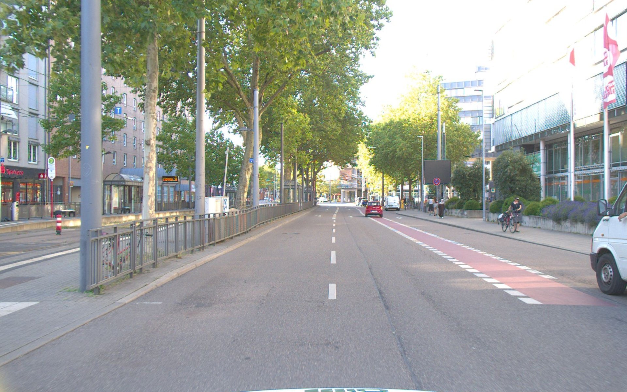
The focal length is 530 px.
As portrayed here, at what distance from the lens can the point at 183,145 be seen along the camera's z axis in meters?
58.8

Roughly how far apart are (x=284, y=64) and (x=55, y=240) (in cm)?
1204

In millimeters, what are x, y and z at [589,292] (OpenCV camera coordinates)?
(4596, 1613, 8934)

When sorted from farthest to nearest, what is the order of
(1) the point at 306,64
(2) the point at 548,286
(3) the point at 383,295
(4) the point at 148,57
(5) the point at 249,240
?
(5) the point at 249,240 > (1) the point at 306,64 > (4) the point at 148,57 > (2) the point at 548,286 > (3) the point at 383,295

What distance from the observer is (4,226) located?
2477cm

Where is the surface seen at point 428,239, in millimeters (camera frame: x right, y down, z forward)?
(4268, 1736, 20453)

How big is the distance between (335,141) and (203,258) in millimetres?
49271

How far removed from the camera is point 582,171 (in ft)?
140

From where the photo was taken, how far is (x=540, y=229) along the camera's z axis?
25.3 meters

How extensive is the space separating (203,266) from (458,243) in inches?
404

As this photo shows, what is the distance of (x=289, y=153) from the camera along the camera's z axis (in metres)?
50.9

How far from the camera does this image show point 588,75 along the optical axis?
37773 mm

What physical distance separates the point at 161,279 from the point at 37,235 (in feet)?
52.3

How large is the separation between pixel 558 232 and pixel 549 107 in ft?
80.2

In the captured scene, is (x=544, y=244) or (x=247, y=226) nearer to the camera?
(x=544, y=244)

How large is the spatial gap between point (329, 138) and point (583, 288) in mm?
48160

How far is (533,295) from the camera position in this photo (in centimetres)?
864

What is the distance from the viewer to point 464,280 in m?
9.95

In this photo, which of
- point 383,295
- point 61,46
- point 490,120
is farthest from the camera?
point 490,120

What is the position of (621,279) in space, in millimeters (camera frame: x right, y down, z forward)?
(5048, 1379, 8778)

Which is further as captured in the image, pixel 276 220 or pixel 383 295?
pixel 276 220

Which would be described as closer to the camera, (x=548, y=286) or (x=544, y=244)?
(x=548, y=286)

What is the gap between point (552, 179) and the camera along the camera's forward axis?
48.4m
